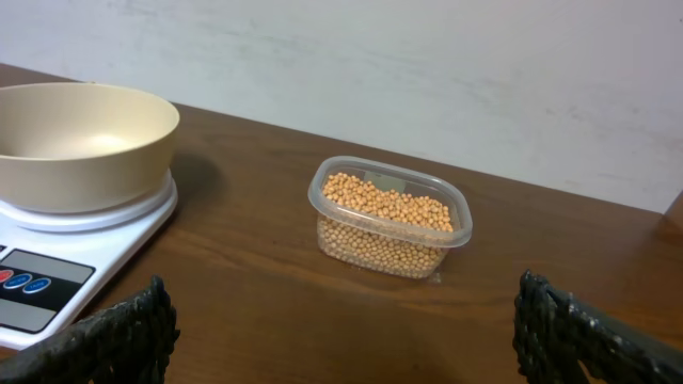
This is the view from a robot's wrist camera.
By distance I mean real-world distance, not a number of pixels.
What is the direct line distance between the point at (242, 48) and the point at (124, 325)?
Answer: 21.9 inches or so.
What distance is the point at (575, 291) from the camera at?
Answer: I'd estimate 15.5 inches.
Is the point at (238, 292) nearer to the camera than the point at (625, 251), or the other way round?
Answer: The point at (238, 292) is nearer the lens.
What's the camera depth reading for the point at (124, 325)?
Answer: 3.0 inches, roughly.
